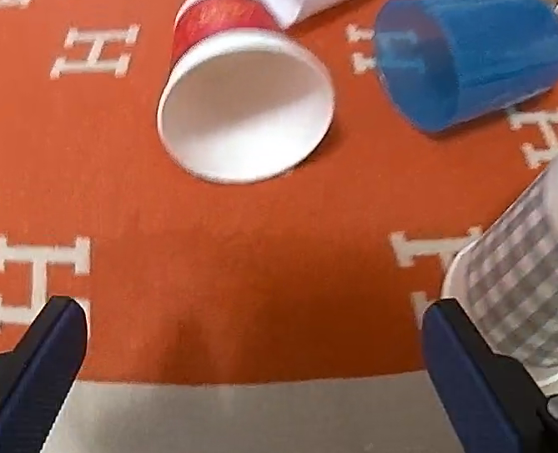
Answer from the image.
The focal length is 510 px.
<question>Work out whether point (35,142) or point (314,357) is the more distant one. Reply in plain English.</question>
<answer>Point (35,142) is deeper.</answer>
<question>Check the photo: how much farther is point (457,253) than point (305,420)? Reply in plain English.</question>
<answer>Close to 4.2 centimetres.</answer>
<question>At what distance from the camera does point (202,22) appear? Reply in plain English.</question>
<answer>Looks like 20.7 centimetres.</answer>
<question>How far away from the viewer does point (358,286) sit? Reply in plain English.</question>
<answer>21.0 centimetres or so.</answer>
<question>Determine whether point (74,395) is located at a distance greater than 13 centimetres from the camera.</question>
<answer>Yes.</answer>
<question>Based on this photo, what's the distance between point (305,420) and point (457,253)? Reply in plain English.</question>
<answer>They're about 10.0 centimetres apart.</answer>
